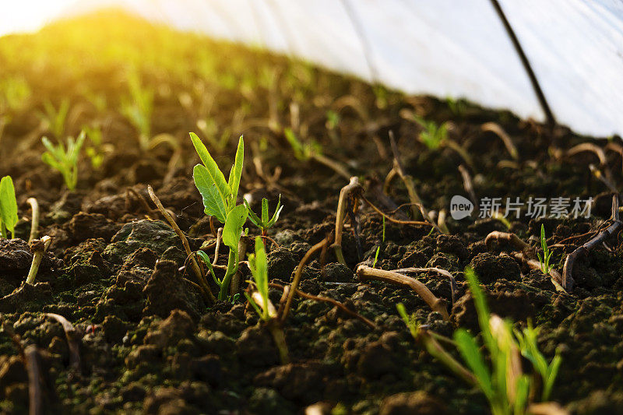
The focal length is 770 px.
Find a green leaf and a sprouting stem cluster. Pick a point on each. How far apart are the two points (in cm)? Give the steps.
Green leaf: pixel (212, 169), depth ≈ 46.7 cm
Sprouting stem cluster: pixel (500, 356), depth ≈ 34.0 cm
Gap across the image ≈ 16.9 cm
Depth gap = 46.7 − 34.0 = 12.7 cm
Total distance = √(gap across the image² + depth gap²) = √(16.9² + 12.7²) = 21.1 cm
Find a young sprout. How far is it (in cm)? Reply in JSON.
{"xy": [221, 202], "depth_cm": 47.2}
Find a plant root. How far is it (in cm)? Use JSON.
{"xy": [186, 246], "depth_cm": 47.6}
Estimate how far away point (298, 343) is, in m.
0.428
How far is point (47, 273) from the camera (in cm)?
49.5
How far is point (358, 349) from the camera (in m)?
0.407
